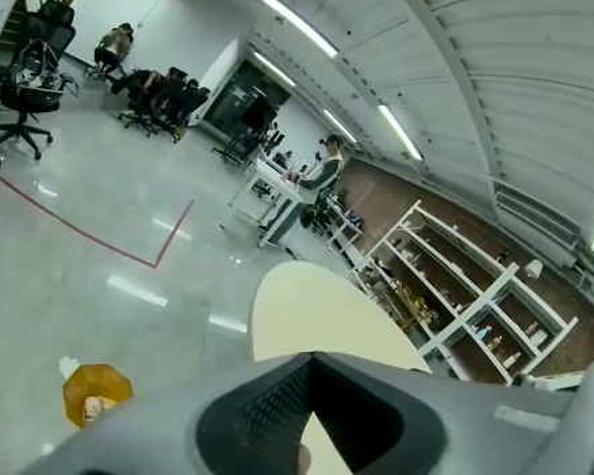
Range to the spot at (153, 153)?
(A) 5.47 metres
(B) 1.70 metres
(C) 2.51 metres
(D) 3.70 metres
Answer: (C)
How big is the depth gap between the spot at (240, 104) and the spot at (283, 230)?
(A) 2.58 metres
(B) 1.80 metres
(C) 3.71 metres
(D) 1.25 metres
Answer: (A)
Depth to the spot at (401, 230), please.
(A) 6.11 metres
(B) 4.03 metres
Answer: (B)
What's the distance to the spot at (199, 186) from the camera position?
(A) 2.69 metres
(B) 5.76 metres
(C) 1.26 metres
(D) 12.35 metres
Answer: (A)
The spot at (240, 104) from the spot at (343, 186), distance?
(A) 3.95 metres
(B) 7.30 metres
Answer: (A)
